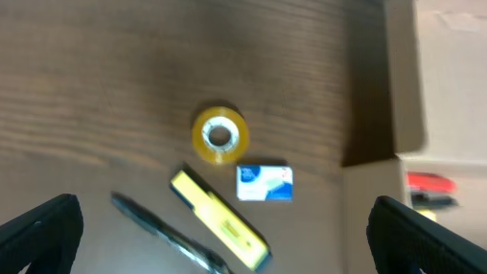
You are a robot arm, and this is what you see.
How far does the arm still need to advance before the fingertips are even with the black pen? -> Looks like 12.6 centimeters.
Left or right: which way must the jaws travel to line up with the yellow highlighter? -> Looks like right.
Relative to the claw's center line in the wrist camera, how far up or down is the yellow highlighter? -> The yellow highlighter is 16.5 centimeters down.
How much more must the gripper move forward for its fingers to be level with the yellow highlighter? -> 13.4 centimeters in the pointing direction.
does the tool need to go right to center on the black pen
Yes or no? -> No
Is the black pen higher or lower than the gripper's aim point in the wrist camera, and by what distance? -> 17.7 centimeters down in the tool frame.
